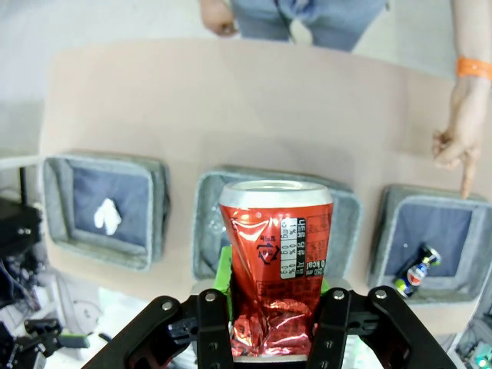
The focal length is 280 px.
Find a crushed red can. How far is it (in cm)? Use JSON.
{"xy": [276, 265], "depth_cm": 10.5}
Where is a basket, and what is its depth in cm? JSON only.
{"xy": [400, 201], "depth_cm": 42.6}
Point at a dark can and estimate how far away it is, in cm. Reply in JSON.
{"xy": [413, 272], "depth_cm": 48.3}
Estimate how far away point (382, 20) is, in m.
1.169
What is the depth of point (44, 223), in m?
0.549
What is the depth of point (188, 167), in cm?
55.7
